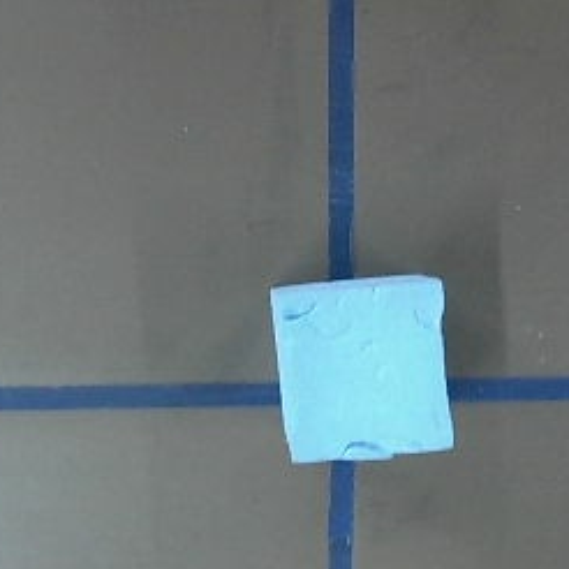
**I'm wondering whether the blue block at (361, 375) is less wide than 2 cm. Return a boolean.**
false

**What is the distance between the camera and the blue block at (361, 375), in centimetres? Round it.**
about 38 cm

